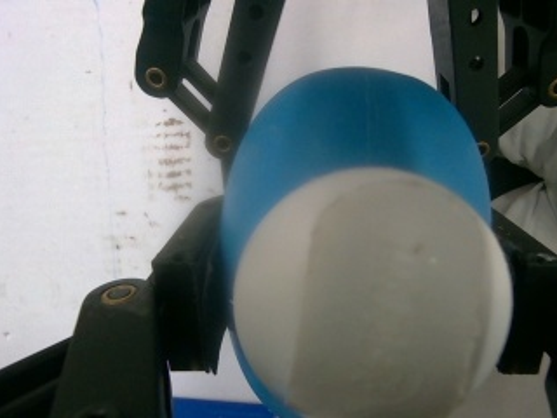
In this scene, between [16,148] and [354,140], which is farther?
[16,148]

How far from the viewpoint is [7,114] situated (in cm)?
35.1

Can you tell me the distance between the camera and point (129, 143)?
1.119 ft

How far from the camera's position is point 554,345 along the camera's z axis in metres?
0.068

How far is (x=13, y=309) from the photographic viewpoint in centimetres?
37.9

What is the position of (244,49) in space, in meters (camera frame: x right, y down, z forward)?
(-0.008, -0.037, 0.087)

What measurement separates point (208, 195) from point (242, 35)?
26.0 cm

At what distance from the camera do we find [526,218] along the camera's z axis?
1.484 ft

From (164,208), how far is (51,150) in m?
0.114

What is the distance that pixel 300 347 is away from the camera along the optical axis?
0.197ft

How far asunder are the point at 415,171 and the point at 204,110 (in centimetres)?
6.4

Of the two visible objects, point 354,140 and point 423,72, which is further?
point 423,72

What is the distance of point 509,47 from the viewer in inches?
3.73

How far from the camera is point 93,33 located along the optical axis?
0.332m

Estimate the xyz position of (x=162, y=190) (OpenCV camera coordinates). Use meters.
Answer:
(-0.102, -0.016, 0.343)

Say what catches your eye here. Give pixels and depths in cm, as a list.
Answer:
- white cap (369, 288): 5.7 cm

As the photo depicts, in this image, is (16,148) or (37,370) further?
(16,148)
